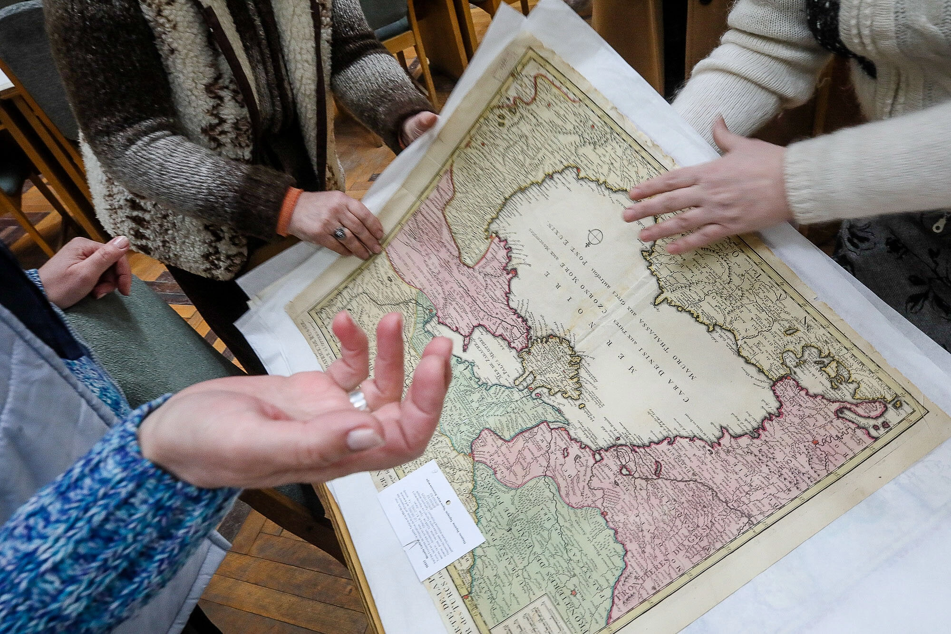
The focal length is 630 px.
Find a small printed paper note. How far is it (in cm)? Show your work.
Position in the image: (429, 520)
Edges: (408, 475), (451, 562)
Span in the image = sqrt((451 - 408)^2 + (562 - 475)^2) = 97 px
Real span: about 9.0 cm
Distance = focal length * real span / span in the image = 630 * 9.0 / 97 = 58.5 cm
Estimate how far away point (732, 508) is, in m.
0.51
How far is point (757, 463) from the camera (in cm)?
51.7
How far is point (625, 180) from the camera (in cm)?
63.0
